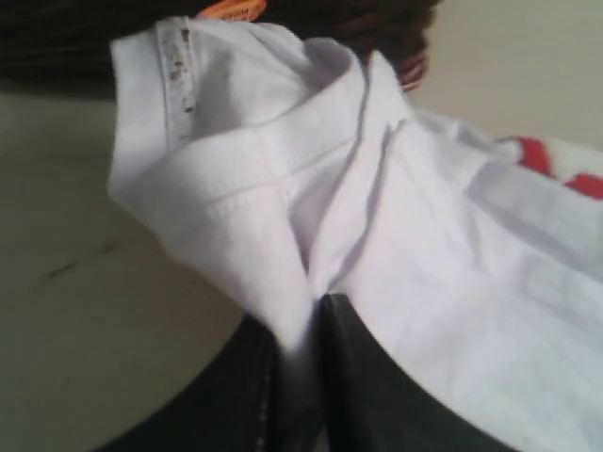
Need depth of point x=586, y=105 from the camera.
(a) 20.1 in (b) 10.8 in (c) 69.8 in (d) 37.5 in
(b) 10.8 in
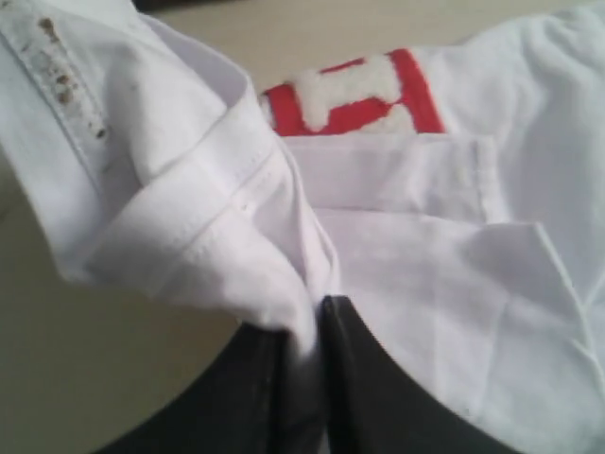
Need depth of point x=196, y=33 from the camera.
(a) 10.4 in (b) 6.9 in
(a) 10.4 in
